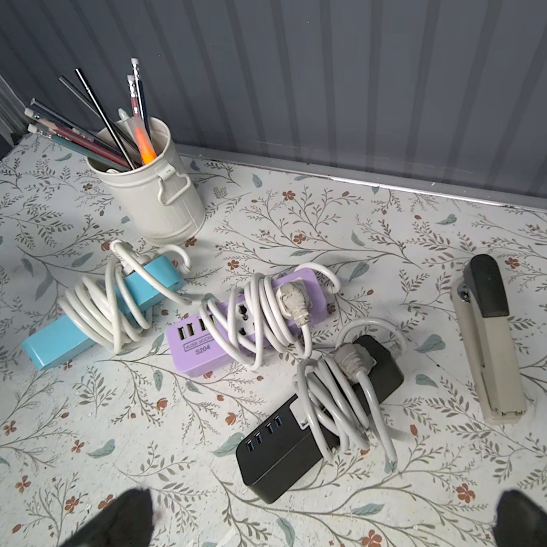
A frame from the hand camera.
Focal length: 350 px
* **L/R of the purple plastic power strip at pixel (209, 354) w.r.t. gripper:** Left
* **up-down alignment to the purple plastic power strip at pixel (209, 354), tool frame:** Down by 0.100 meters
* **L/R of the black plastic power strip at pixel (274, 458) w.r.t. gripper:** Left
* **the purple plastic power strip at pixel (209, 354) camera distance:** 0.339 meters
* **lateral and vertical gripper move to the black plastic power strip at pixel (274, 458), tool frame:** Left by 0.045 meters, down by 0.144 meters
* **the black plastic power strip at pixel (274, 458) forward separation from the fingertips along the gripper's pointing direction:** 0.146 meters
